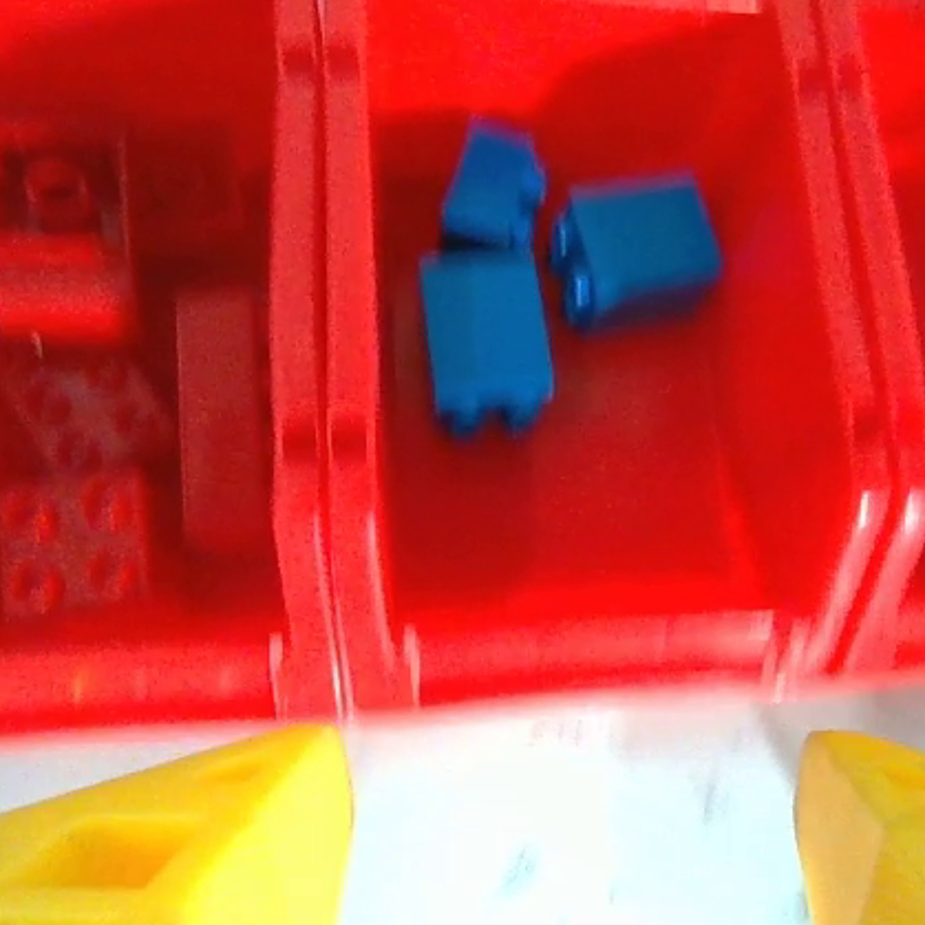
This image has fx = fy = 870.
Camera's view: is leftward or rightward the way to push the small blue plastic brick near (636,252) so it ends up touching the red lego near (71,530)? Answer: Leftward
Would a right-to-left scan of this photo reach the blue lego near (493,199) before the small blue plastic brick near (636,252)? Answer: No
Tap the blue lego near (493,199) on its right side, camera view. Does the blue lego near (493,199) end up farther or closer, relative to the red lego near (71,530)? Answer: Closer
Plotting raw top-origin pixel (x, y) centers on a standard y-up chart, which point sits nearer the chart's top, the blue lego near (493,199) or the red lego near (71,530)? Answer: The red lego
